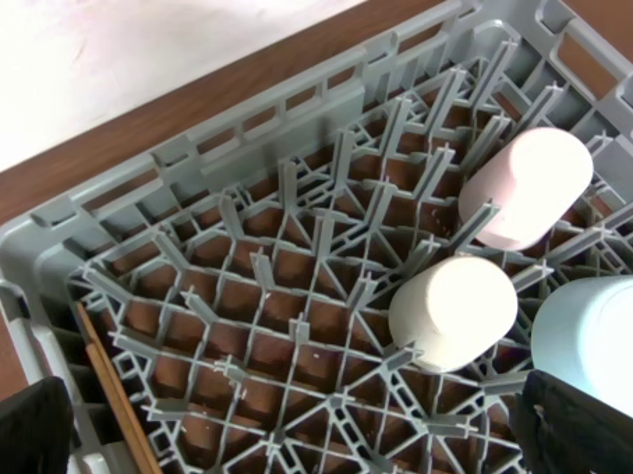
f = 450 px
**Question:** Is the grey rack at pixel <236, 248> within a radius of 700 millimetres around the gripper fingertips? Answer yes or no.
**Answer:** yes

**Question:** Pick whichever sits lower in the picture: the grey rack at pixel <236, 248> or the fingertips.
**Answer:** the fingertips

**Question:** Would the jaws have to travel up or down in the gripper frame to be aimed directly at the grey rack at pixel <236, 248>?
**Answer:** down

